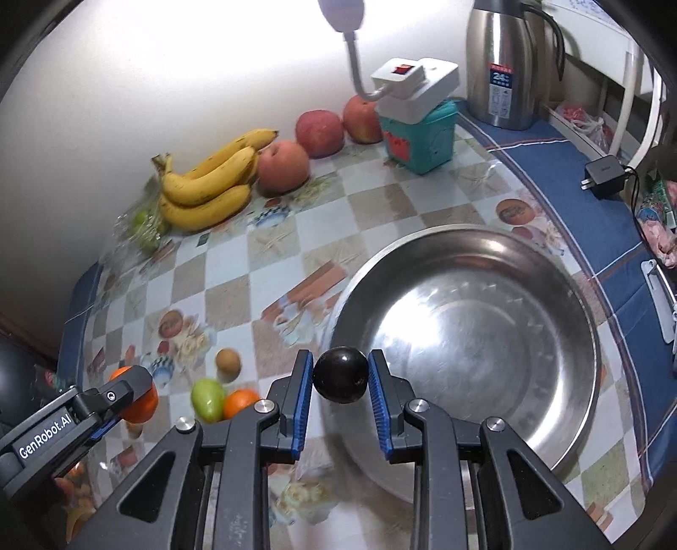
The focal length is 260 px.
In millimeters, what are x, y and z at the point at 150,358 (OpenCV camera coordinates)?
(-253, 92, 278)

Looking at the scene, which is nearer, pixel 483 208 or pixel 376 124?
pixel 483 208

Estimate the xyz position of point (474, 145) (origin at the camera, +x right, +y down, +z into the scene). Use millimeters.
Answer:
(200, -212, 297)

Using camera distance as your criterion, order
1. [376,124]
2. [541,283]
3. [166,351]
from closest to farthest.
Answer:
[541,283]
[166,351]
[376,124]

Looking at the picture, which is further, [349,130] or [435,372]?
[349,130]

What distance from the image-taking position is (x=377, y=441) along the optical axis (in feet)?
0.58

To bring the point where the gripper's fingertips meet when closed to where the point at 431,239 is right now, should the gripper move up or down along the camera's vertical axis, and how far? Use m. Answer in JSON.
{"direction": "up", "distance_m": 0.082}

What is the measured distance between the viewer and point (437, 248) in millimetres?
219

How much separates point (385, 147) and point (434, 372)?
310 mm

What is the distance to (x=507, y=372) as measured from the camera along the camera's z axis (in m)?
0.18

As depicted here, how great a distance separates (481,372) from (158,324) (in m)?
0.39

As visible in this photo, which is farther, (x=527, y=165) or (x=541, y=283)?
(x=527, y=165)

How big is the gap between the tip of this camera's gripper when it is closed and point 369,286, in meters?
0.10

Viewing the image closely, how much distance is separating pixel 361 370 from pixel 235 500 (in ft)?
0.27

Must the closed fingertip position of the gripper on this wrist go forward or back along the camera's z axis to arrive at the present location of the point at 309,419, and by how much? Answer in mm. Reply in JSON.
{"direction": "forward", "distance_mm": 74}

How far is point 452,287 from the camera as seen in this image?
220 millimetres

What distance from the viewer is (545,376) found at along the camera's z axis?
161 millimetres

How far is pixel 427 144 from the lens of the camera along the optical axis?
0.25 metres

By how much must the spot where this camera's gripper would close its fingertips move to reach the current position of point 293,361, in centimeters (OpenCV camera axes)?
(-4.2, 2.8, 10.2)

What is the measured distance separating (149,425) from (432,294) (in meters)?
0.37

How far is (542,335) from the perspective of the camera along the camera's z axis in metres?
0.18

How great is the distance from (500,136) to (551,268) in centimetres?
26.9

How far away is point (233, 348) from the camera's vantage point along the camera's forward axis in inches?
9.94

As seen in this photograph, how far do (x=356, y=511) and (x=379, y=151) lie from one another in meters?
0.42

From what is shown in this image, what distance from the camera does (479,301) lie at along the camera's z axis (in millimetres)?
208

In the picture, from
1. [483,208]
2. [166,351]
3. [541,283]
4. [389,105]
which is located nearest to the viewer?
[541,283]

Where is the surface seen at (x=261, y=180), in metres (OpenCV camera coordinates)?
(-0.103, -0.150, 0.321)
